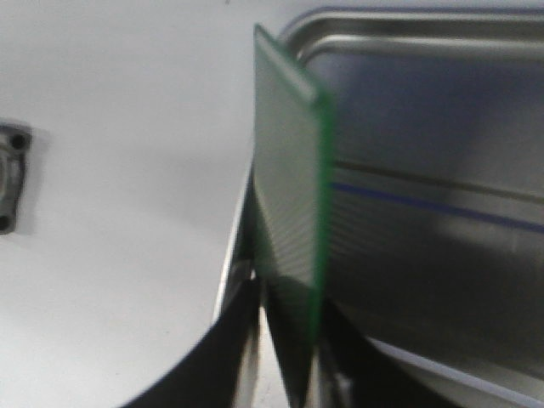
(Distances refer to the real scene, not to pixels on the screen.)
The direct distance between the spot at <330, 116> and the spot at <215, 236> works out to 5.8 cm.
Between the spot at <373, 238> and the spot at <68, 331>, the one more in the foreground is the spot at <373, 238>.
The spot at <25, 97> is at a depth of 19.8 cm.
Measured in 3D, the distance from the spot at <144, 317> to the spot at <68, 331> is 4.4 cm.
The camera is separated from the spot at <144, 317> by 16.1 cm.
